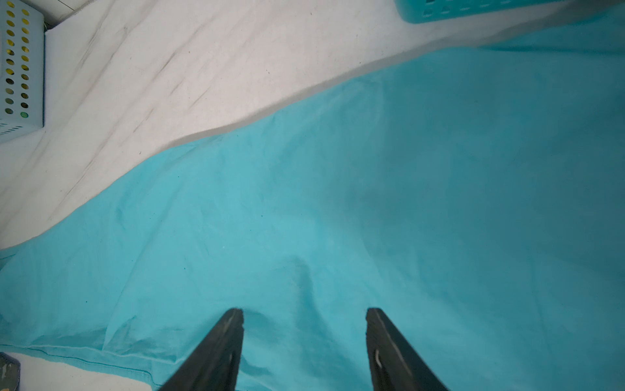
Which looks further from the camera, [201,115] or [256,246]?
[201,115]

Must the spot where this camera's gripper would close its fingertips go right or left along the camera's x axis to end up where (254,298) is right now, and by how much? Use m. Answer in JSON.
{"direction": "left", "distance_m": 0.048}

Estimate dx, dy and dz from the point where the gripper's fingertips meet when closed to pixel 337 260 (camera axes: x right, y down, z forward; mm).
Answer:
(23, -4, 72)

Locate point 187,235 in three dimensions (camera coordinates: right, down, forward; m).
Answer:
(-0.118, 0.037, 0.217)

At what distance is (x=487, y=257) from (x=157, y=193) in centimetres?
28.3

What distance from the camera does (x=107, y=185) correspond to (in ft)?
0.998

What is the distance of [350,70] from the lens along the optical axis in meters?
0.186

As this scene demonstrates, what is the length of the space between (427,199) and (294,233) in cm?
10.3

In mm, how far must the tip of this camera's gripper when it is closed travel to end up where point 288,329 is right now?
101

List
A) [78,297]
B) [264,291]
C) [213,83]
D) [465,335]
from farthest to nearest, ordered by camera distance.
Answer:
[78,297], [213,83], [264,291], [465,335]

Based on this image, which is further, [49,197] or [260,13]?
[49,197]

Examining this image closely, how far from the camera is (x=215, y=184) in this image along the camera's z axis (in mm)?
201

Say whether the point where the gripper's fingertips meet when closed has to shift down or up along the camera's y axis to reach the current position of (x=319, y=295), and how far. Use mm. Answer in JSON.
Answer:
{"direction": "down", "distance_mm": 24}

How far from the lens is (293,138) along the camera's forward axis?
17.5 centimetres

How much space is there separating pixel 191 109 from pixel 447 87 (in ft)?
0.827

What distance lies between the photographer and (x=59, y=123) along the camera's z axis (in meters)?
0.360

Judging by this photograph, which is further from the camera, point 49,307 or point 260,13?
point 49,307

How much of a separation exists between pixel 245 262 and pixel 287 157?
99 mm

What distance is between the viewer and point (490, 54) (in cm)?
14.0

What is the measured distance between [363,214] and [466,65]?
114mm

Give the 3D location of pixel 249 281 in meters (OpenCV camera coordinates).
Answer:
(-0.052, 0.073, 0.199)

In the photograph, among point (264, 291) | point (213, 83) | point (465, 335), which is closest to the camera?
point (465, 335)

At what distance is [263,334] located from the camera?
7.34 inches

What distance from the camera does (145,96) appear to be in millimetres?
283

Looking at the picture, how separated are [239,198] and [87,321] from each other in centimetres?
31.9

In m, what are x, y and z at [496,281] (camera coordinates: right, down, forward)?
(0.114, 0.048, 0.131)

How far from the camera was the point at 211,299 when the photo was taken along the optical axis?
0.211 meters
